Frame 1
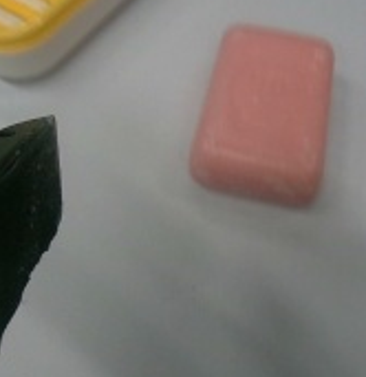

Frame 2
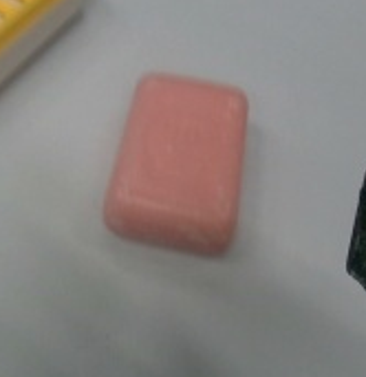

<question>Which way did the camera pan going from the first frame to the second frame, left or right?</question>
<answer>Right</answer>
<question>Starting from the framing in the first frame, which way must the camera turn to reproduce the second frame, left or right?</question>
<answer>Right</answer>
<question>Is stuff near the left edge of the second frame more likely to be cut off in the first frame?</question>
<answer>No</answer>
